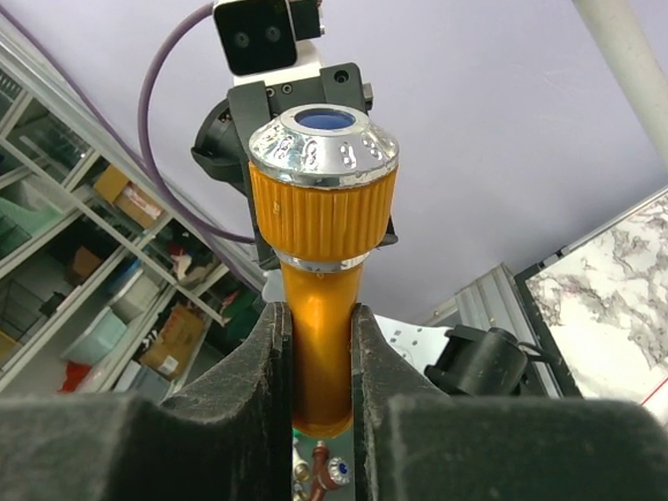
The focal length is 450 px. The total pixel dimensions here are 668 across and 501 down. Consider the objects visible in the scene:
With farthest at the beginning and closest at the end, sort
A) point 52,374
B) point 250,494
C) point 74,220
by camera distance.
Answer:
point 74,220 → point 52,374 → point 250,494

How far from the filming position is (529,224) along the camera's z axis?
672 mm

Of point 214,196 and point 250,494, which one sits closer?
point 250,494

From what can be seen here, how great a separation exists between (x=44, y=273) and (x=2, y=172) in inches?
23.54

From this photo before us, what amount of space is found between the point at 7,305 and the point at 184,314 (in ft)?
2.962

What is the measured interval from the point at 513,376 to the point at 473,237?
0.317 metres

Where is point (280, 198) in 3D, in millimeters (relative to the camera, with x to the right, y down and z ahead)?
(-13, -12, 107)

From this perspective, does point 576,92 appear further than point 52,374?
No

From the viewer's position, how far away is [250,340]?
4.23 inches

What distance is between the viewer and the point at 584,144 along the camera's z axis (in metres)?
0.606

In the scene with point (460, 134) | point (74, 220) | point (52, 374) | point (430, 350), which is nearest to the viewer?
point (430, 350)

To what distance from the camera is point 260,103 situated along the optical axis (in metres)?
0.239

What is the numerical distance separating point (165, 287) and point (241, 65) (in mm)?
2791

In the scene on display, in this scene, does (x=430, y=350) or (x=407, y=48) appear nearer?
(x=430, y=350)

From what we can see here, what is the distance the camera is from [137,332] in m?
2.506

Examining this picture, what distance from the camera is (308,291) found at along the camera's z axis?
12.3 cm

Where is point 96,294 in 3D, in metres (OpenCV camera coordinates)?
(-1.450, 0.268, 2.761)

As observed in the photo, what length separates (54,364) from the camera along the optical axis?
241.1cm

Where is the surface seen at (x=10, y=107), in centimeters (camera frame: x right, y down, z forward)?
(-163.7, -72.3, 230.7)

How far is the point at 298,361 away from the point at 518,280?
62.3cm

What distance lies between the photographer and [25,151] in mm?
2444

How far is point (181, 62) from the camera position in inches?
23.93

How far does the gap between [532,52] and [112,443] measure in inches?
25.23
